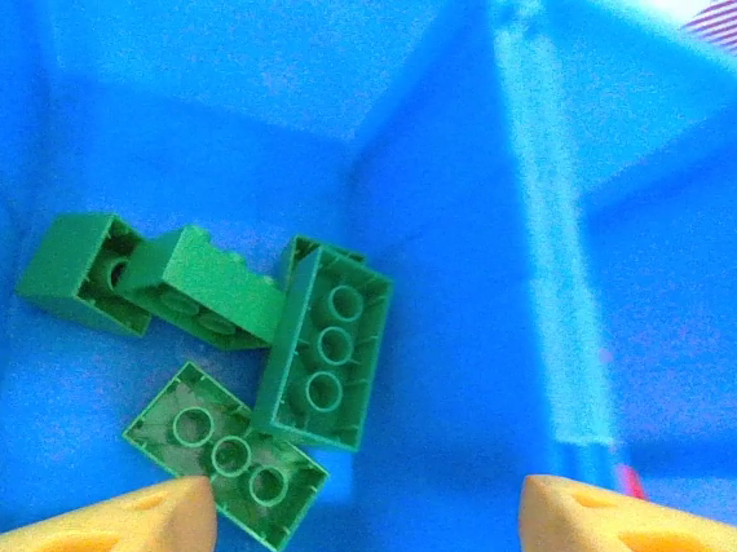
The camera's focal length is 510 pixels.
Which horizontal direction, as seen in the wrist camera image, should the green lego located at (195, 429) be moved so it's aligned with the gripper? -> Right.
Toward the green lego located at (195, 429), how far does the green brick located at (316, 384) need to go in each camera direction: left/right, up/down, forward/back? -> 4.1 centimetres to the left, 1.5 centimetres down and 0.3 centimetres back.
